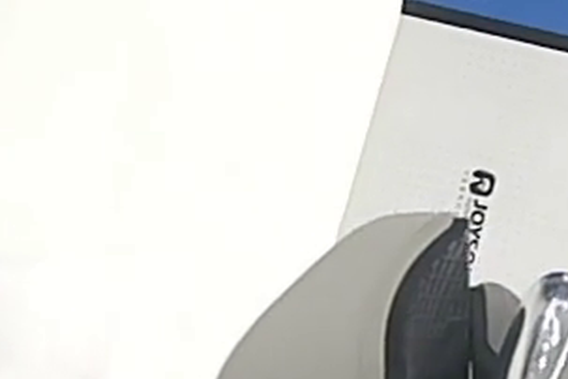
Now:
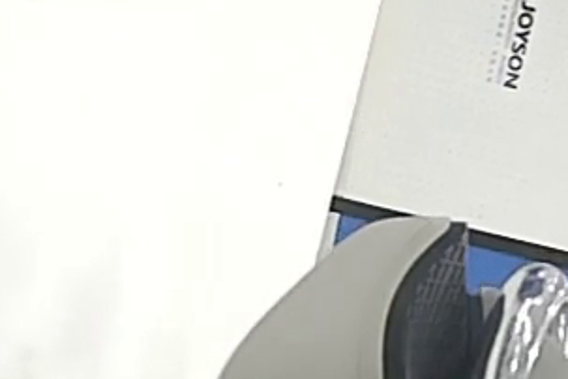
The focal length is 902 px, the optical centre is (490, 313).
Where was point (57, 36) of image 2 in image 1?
[58, 291]
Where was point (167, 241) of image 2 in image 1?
out of view
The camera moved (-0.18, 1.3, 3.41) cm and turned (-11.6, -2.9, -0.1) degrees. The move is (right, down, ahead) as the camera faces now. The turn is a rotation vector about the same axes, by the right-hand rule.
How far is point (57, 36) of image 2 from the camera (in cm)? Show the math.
Match in image 1: (58, 291)
Lens distortion: too large to triangulate
Depth: about 24.7 cm
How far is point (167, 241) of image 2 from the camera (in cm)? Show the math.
Match in image 1: out of view, so can't triangulate
Depth: about 37.7 cm
